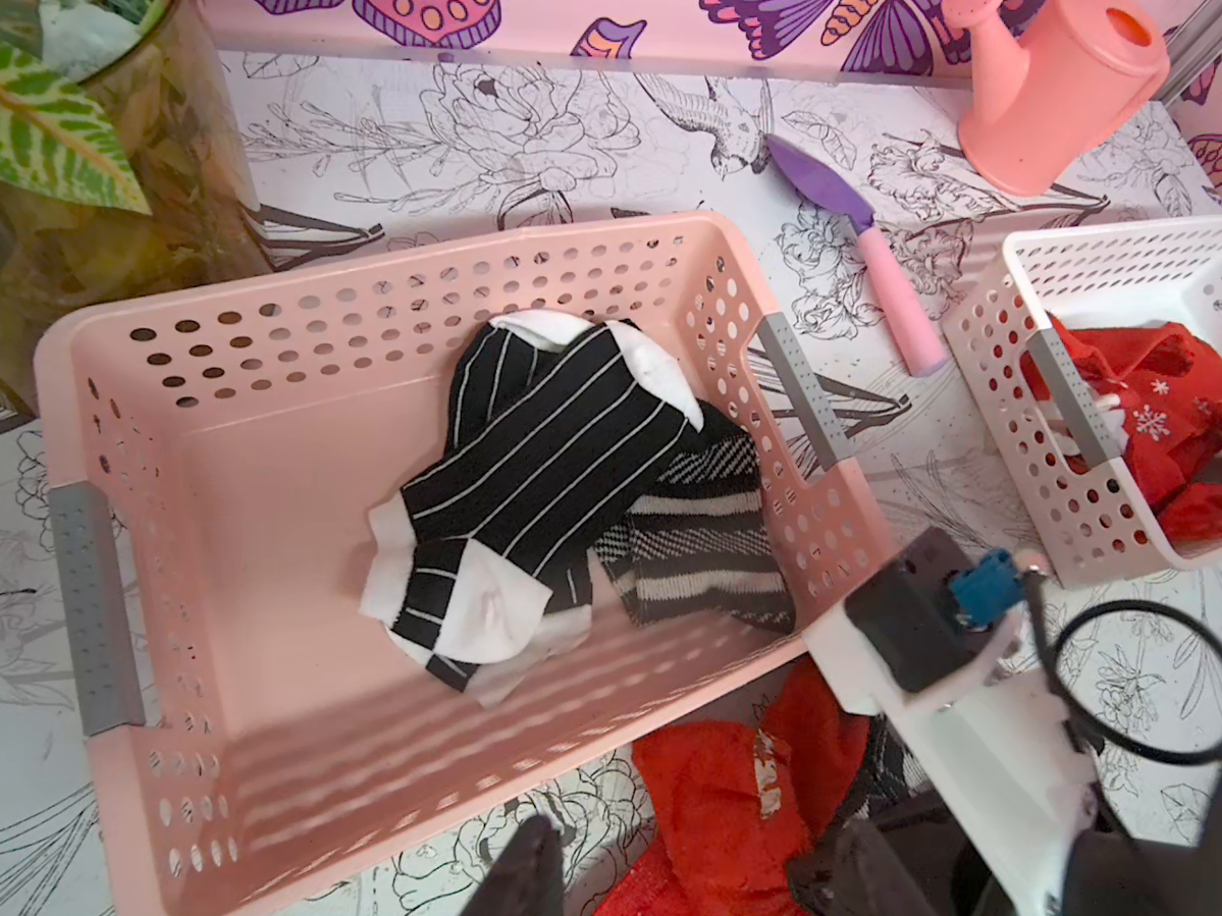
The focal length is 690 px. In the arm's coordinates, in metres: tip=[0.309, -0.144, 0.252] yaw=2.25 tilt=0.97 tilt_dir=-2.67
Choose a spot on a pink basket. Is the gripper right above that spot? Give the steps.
Pink basket: pixel (242, 410)
Going straight down, the gripper lands at: (543, 847)
Error right in the image: about -0.160 m
Error up in the image: about 0.174 m
Image right, in the arm's axes = (cos(yaw), sin(yaw)) = (cos(2.25), sin(2.25)) = (-0.628, 0.778)
Image up, in the arm's axes = (-sin(yaw), cos(yaw)) = (-0.778, -0.628)
Move = error right * image right + error up * image up = -0.160 * (-0.628, 0.778) + 0.174 * (-0.778, -0.628) = (-0.035, -0.234) m
New position = tip + move = (0.309, -0.144) + (-0.035, -0.234) = (0.274, -0.378) m
Length of the move = sqrt((-0.035)^2 + (-0.234)^2) = 0.237 m
Lined up (within 0.02 m)? 0.237 >= 0.02, so no
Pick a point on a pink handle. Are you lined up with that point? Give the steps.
Pink handle: pixel (921, 349)
Going straight down, the gripper lands at: (543, 847)
Error right in the image: about 0.216 m
Error up in the image: about 0.274 m
Image right, in the arm's axes = (cos(yaw), sin(yaw)) = (cos(2.25), sin(2.25)) = (-0.628, 0.778)
Image up, in the arm's axes = (-sin(yaw), cos(yaw)) = (-0.778, -0.628)
Move = error right * image right + error up * image up = 0.216 * (-0.628, 0.778) + 0.274 * (-0.778, -0.628) = (-0.349, -0.004) m
New position = tip + move = (0.309, -0.144) + (-0.349, -0.004) = (-0.040, -0.148) m
Length of the move = sqrt((-0.349)^2 + (-0.004)^2) = 0.349 m
Lined up (within 0.02 m)? 0.349 >= 0.02, so no
